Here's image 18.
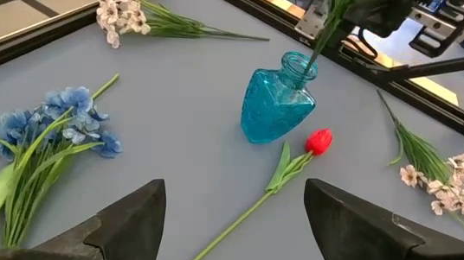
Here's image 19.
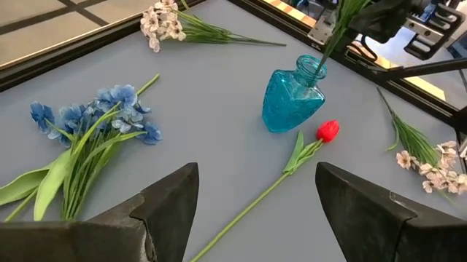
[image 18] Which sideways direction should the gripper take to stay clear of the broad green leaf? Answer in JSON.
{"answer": "right"}
